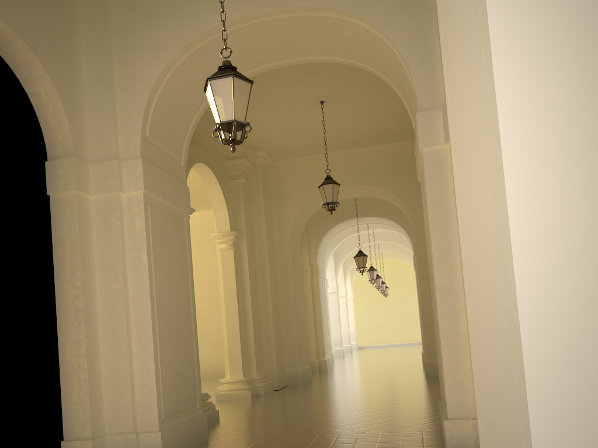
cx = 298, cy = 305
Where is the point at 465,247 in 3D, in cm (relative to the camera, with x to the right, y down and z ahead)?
(86, -30, 263)

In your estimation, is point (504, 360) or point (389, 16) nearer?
point (504, 360)

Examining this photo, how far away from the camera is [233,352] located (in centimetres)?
1311

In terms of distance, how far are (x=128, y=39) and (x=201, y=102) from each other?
4.44ft

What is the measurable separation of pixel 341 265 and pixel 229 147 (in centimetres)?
1894

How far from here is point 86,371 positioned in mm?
6392

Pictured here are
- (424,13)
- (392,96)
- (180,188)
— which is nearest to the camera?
(424,13)

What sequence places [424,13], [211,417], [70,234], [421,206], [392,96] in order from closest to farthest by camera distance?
[424,13], [70,234], [211,417], [392,96], [421,206]

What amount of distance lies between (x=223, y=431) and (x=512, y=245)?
24.9ft

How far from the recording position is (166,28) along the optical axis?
675 centimetres

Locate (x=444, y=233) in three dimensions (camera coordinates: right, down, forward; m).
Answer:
(1.68, -0.83, 5.90)

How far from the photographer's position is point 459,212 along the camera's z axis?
2788 mm

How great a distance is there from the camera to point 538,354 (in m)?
1.48

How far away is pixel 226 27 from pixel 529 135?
6.25m

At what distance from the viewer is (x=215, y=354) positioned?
2022cm

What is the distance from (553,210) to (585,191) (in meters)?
0.10

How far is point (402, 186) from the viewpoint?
47.3 ft

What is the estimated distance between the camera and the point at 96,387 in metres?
6.54

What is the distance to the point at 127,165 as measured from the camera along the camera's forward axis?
6769 mm

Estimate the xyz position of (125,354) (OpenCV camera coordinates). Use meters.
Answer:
(-2.24, 0.63, 6.61)

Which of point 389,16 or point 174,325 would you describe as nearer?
point 389,16

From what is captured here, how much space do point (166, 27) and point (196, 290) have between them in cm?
1427

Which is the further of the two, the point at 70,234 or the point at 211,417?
the point at 211,417
